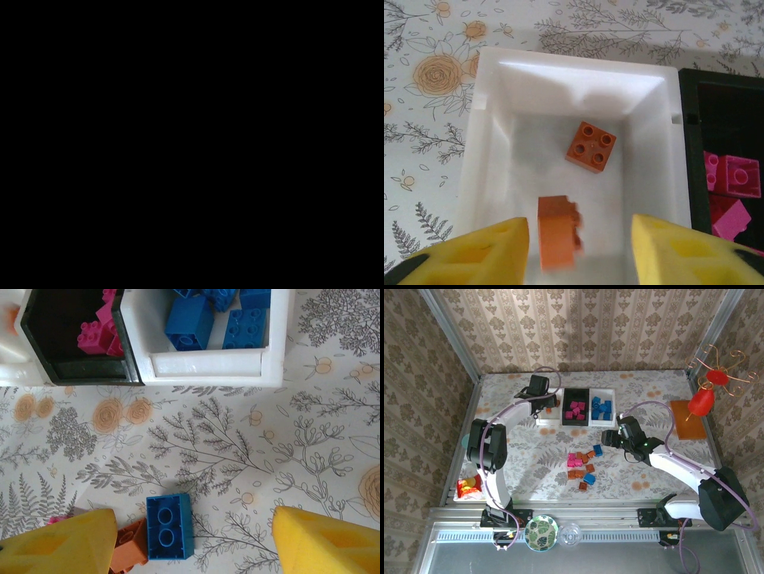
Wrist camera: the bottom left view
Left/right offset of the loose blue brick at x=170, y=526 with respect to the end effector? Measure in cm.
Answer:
1.8 cm to the left
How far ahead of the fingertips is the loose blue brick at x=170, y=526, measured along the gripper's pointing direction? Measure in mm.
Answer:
65 mm
